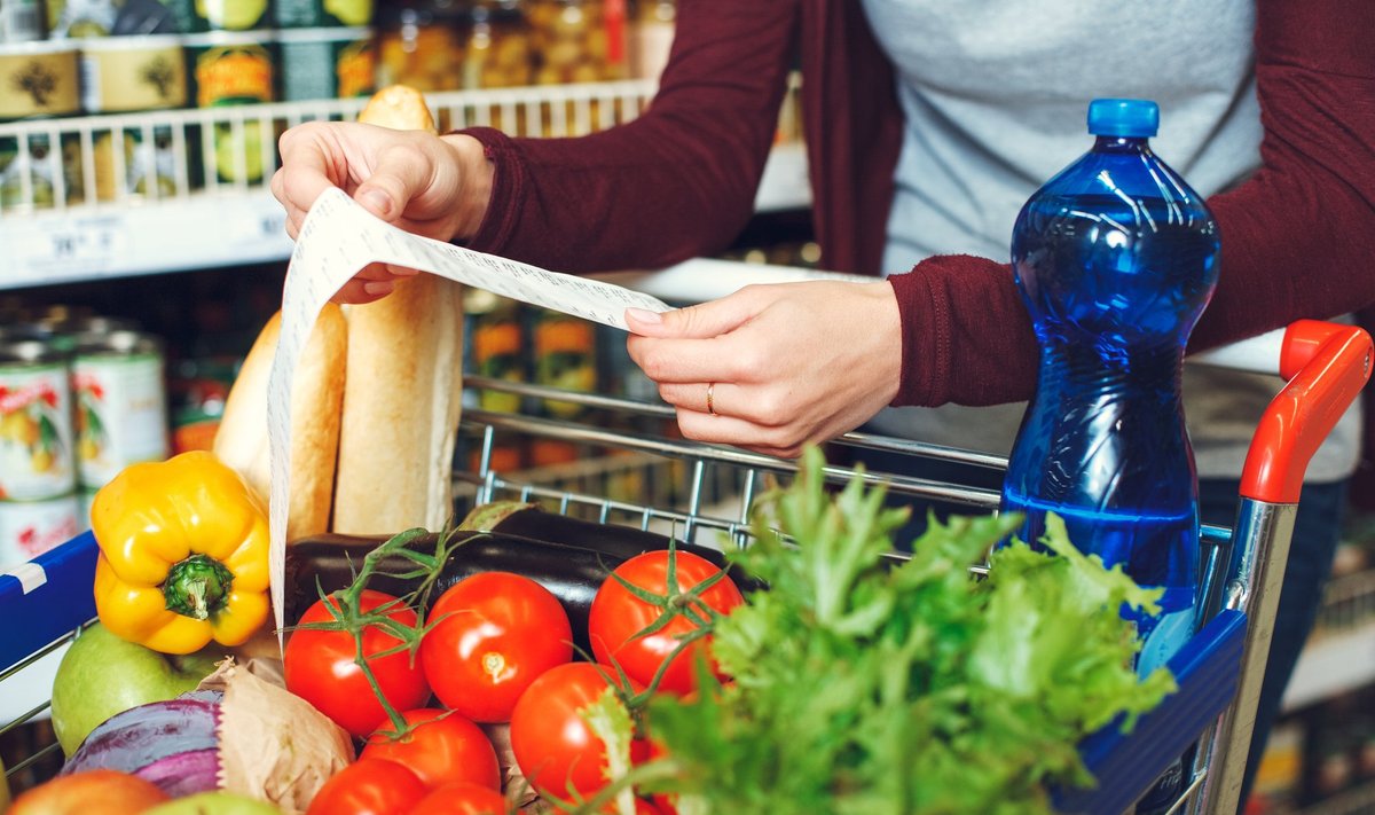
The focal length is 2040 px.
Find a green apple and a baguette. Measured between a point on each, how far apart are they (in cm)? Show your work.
Green apple: at (116, 682), depth: about 94.9 cm
Baguette: at (399, 388), depth: about 104.8 cm
Gap in the image plane: about 18.1 cm
Depth gap = 104.8 - 94.9 = 9.9 cm
Total distance = sqrt(gap in the image plane^2 + depth gap^2) = sqrt(18.1^2 + 9.9^2) = 20.6 cm
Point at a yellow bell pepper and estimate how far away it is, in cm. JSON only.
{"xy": [180, 555], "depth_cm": 95.3}
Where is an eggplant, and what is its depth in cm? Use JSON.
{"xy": [489, 555], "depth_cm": 95.7}
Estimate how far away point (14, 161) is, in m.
1.229
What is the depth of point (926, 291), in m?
0.899
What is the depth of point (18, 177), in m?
1.229
